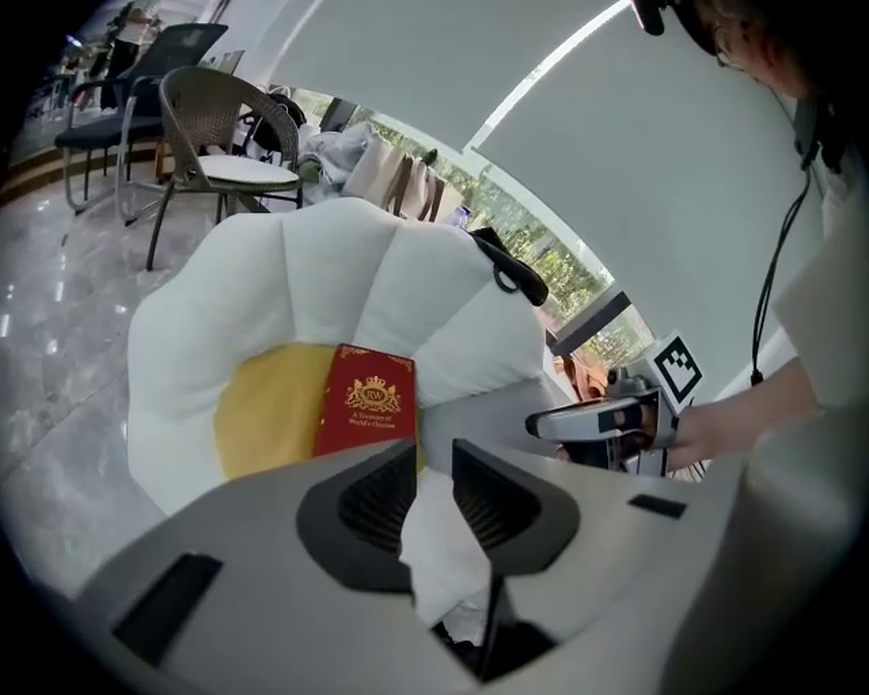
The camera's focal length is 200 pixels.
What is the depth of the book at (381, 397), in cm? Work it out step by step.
Actual size ≈ 17.3 cm
Edge pixels: (323, 400), (414, 396)
Apparent size = sqrt((414 - 323)^2 + (400 - 396)^2) = 91 px
Depth = focal length * actual size / apparent size = 200 * 17.3 / 91 = 38.0 cm
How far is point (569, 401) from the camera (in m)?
0.66
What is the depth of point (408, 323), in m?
0.45
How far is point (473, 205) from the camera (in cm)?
97.1
